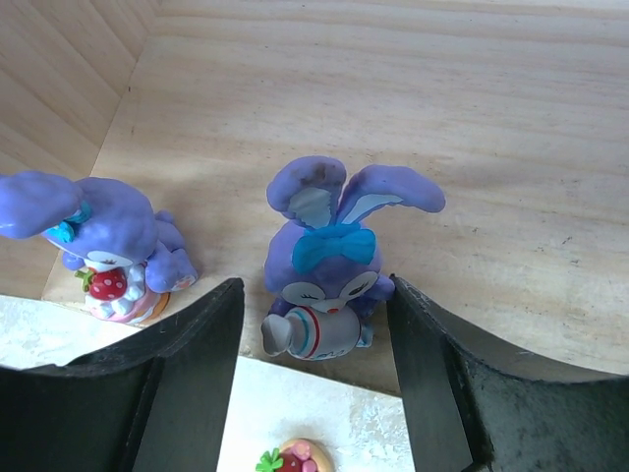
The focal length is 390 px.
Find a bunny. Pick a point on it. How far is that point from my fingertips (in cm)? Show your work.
Where the fingertips would meet: at (318, 288), depth: about 14.9 cm
Bunny: at (105, 228), depth: about 11.9 cm
Forward = object depth - fingertip depth = 11.9 - 14.9 = -3.0 cm
Right of the fingertips: about -6.6 cm
Down from the fingertips: about -2.2 cm
Distance = sqrt(forward^2 + right^2 + down^2) = sqrt((-3.0)^2 + (-6.6)^2 + (-2.2)^2) = 7.6 cm
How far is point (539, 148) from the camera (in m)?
0.160
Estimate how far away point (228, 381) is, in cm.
11.8
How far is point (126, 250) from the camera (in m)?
0.125
